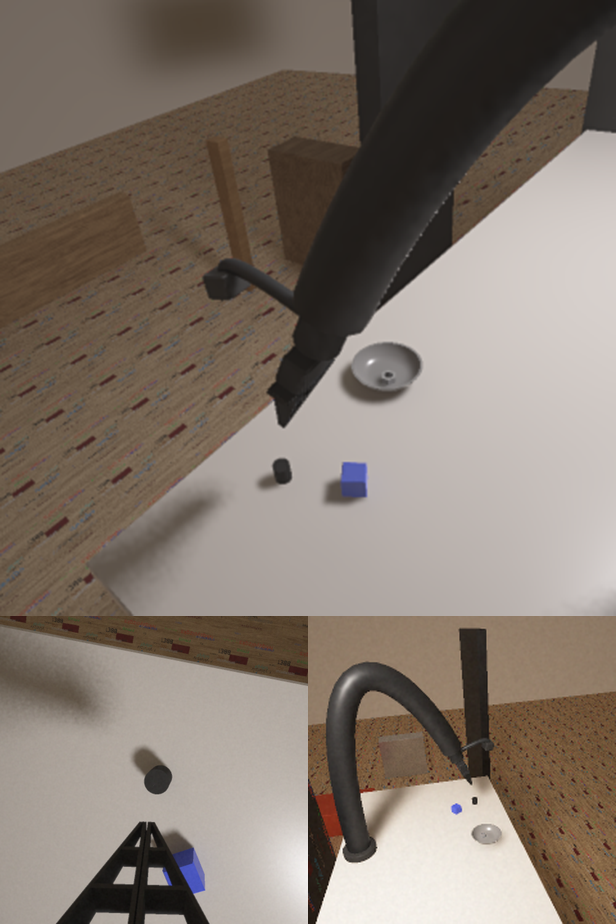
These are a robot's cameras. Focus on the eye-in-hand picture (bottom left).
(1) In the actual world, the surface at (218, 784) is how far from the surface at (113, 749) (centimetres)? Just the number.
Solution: 8.6
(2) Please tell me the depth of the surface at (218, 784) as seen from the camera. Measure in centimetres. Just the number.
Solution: 20.2
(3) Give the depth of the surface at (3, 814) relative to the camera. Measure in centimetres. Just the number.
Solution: 23.7
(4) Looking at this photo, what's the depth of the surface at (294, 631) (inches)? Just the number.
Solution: 36.5
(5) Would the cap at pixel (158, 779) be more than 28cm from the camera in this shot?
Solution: No
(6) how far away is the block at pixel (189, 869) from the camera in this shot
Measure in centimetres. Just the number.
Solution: 19.1
